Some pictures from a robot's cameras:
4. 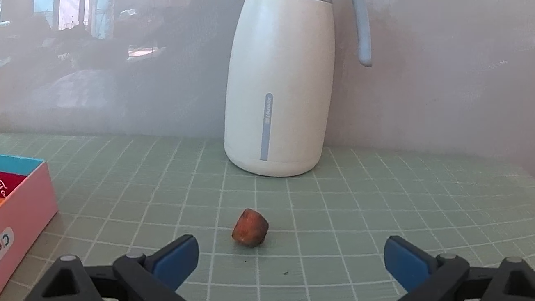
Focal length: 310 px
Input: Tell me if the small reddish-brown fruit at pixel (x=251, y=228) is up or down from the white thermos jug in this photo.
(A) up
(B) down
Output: (B)
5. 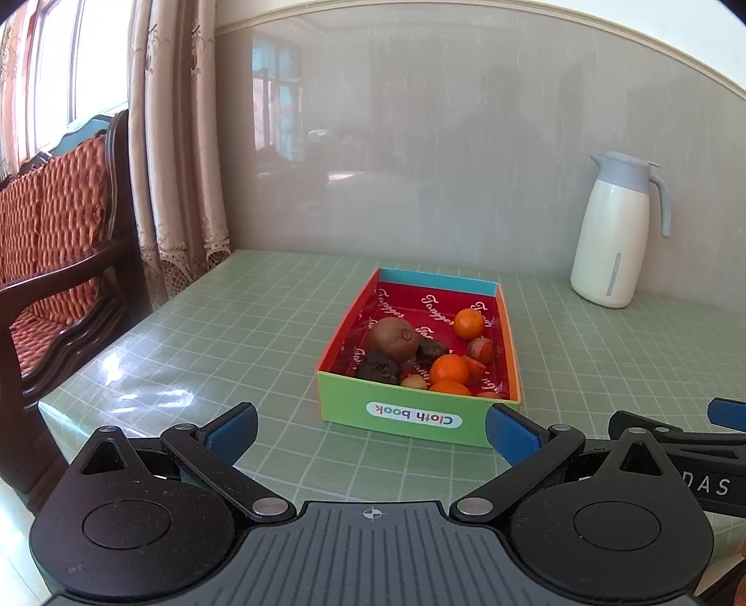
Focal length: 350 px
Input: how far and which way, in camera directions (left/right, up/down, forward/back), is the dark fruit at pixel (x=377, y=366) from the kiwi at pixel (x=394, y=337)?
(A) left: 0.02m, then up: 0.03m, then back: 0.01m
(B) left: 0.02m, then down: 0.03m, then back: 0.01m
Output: (B)
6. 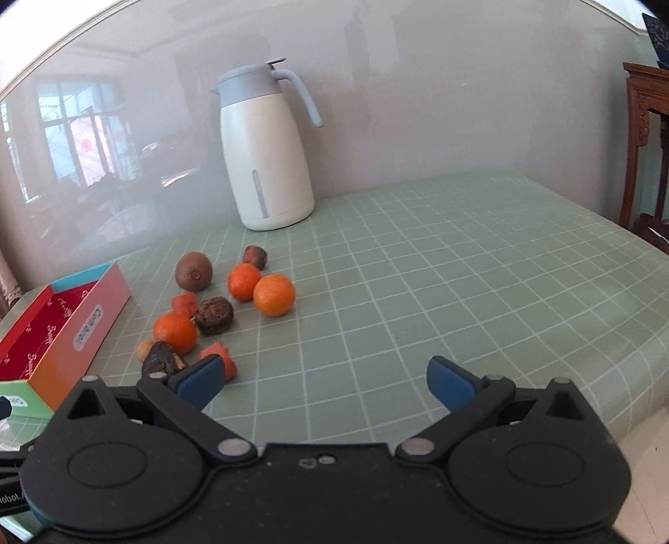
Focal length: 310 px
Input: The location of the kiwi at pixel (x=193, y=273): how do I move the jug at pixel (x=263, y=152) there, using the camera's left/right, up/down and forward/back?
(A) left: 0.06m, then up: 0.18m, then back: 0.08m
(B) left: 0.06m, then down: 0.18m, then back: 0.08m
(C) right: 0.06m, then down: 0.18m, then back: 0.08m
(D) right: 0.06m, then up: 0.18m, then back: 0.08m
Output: (B)
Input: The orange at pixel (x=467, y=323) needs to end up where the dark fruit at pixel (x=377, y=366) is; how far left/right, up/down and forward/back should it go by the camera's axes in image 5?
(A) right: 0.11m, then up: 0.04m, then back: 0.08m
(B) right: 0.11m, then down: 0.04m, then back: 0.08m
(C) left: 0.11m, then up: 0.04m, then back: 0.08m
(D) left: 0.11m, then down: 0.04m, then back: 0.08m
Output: (D)
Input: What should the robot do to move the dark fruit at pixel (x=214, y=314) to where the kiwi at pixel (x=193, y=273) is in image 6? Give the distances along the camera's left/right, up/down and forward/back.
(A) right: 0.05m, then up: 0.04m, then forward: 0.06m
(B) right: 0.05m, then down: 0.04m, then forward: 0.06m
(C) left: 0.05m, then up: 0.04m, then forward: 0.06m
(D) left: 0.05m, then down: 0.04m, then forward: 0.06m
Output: (C)
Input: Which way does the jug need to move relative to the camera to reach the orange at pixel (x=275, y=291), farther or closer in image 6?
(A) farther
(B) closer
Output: (B)
